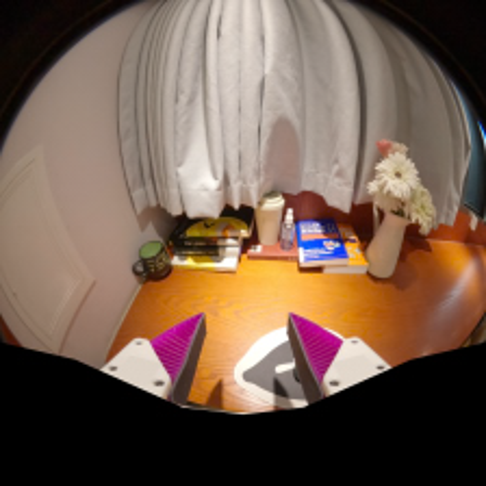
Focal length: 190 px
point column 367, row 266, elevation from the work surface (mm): 29
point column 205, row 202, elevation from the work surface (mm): 232
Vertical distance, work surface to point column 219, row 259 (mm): 28
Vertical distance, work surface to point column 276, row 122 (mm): 397
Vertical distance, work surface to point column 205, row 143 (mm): 361
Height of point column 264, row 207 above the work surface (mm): 167
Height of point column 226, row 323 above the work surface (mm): 0
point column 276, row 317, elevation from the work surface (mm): 0
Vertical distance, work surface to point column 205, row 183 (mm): 274
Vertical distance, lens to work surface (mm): 414
